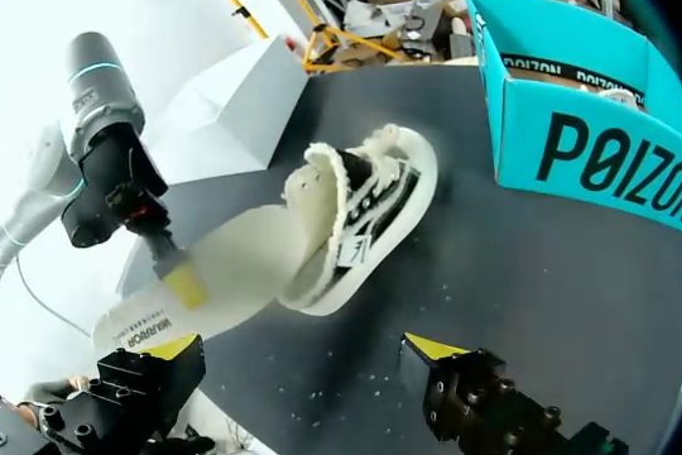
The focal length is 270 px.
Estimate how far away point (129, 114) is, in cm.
20.2
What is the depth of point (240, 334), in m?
0.362
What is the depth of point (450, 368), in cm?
6.6
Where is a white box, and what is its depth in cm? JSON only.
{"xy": [221, 125], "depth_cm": 37.9}
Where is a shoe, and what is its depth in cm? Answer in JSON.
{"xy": [356, 199], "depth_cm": 23.4}
